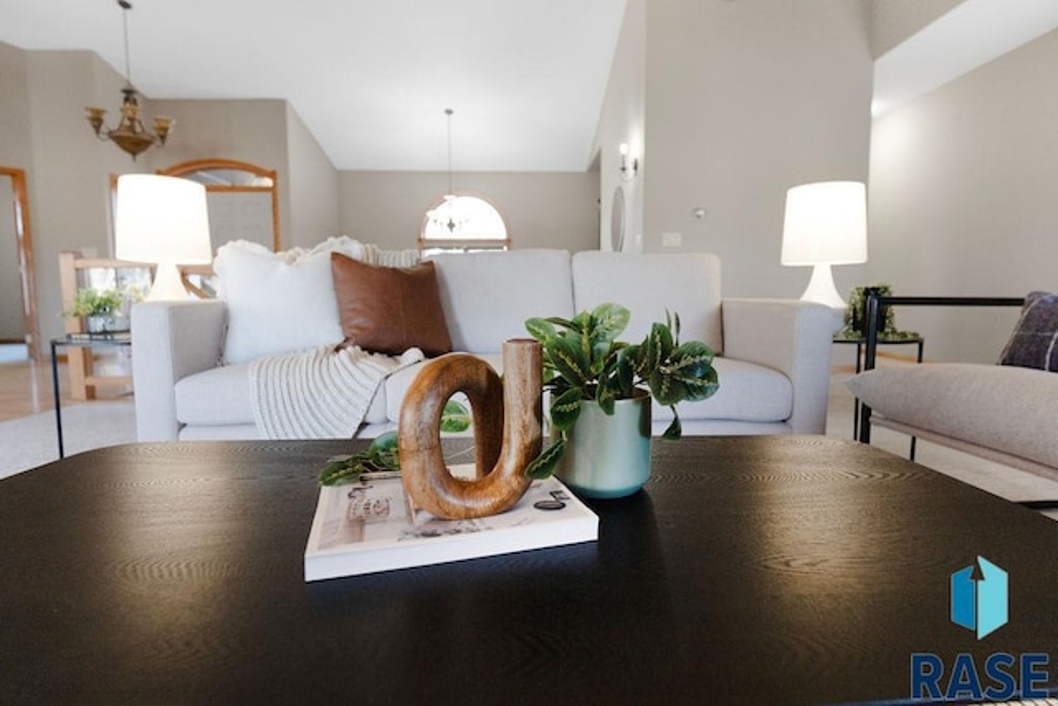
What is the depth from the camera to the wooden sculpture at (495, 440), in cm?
66.2
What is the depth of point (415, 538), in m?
0.620
